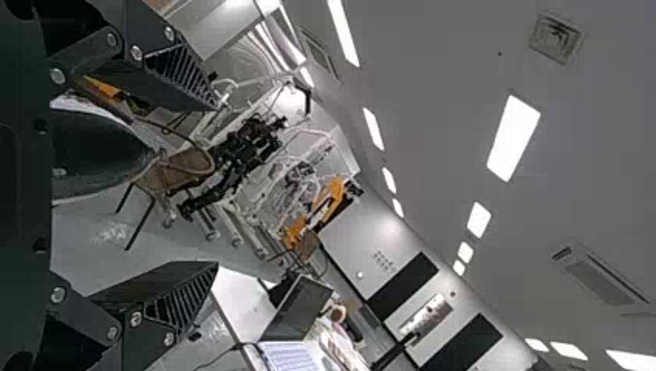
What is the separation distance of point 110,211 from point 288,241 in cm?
448.6

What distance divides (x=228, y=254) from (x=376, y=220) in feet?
19.72

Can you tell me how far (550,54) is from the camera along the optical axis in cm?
200.7

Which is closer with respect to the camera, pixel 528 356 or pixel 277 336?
pixel 277 336

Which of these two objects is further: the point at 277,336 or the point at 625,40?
the point at 625,40

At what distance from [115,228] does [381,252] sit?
24.577ft

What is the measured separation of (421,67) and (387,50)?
21.89 inches

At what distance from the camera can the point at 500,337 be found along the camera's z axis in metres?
8.66

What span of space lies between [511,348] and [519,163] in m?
7.54

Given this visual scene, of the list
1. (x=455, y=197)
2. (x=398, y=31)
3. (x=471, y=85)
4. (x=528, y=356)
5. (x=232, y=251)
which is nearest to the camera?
(x=471, y=85)

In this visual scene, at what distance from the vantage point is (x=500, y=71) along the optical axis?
2.50m

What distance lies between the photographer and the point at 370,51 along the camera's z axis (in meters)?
4.12

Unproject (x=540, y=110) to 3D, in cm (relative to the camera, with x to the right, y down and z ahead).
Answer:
(150.3, -53.3, 241.7)

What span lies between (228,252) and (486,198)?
3280 mm

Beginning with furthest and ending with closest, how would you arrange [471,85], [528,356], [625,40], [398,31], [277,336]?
1. [528,356]
2. [398,31]
3. [471,85]
4. [625,40]
5. [277,336]

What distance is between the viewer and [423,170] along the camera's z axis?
5674 millimetres

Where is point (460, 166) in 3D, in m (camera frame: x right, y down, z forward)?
(1.642, -0.230, 4.337)

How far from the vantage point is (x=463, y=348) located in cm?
876.7

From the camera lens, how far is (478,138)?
136.14 inches

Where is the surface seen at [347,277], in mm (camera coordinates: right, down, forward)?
(375, 2504, 8972)

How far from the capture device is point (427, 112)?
13.106 feet

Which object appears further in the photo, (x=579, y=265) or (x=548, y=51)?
(x=579, y=265)

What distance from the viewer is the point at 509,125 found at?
2.75m
